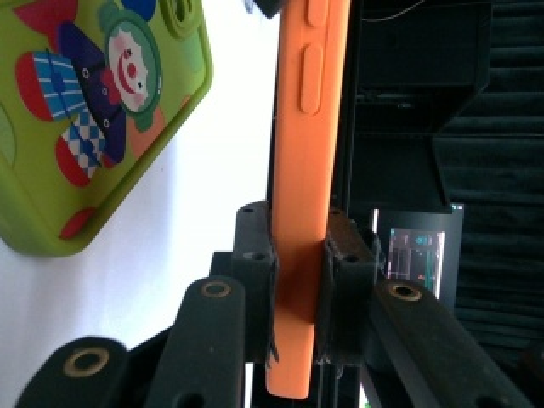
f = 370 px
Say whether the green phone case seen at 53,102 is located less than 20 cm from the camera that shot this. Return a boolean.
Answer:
True
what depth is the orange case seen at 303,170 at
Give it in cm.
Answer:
The orange case seen at 303,170 sits about 8.1 cm away.
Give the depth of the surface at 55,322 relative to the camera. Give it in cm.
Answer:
Close to 12.1 cm.
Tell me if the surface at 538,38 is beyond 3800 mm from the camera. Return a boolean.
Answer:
False
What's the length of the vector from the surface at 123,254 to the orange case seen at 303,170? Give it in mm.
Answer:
roughly 110 mm
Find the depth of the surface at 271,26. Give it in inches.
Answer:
I'd say 16.1 in.
